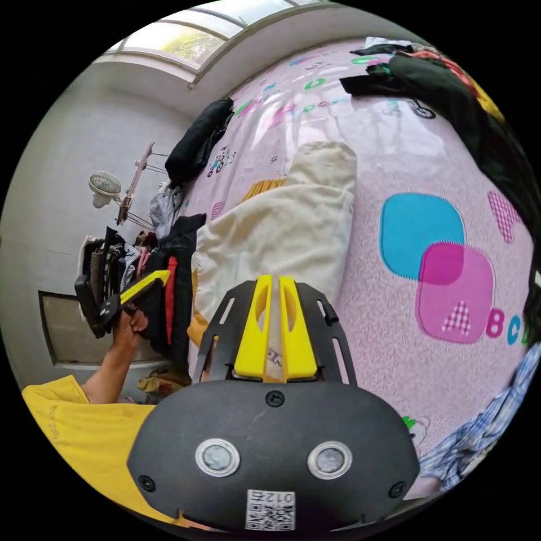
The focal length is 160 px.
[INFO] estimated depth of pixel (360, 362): 17.8 cm
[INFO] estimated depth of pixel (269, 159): 34.1 cm
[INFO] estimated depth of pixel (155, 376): 150.4 cm
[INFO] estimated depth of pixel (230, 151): 49.0 cm
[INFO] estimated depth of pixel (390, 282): 17.0 cm
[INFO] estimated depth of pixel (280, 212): 19.9 cm
